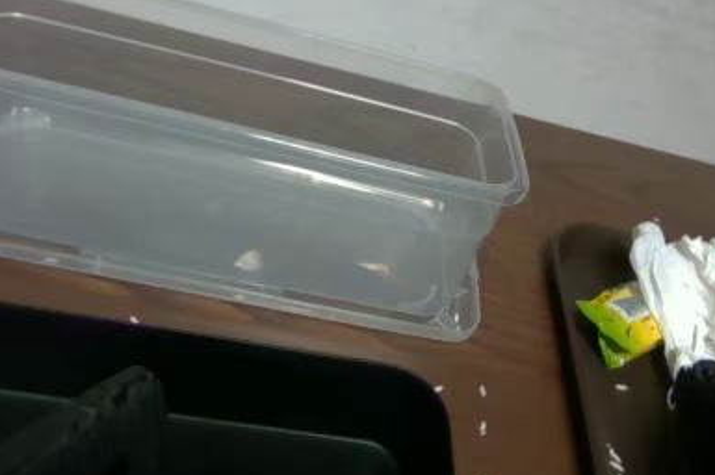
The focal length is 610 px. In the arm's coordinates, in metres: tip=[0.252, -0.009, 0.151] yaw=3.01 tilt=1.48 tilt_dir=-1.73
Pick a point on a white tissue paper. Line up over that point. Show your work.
White tissue paper: pixel (702, 301)
Spot straight below the gripper: below the image
Gap right in the image ≈ 0.211 m
Gap up in the image ≈ 0.205 m
Image right, in the arm's axes = (cos(yaw), sin(yaw)) = (cos(3.01), sin(3.01)) = (-0.991, 0.131)
Image up, in the arm's axes = (-sin(yaw), cos(yaw)) = (-0.131, -0.991)
Move = gap right × image right + gap up × image up = 0.211 × (-0.991, 0.131) + 0.205 × (-0.131, -0.991) = (-0.236, -0.176) m
New position = tip + move = (0.252, -0.009) + (-0.236, -0.176) = (0.016, -0.185) m
Length of the move = √((-0.236)² + (-0.176)²) = 0.294 m
Lined up already (within 0.02 m)? 0.294 ≥ 0.02, so no
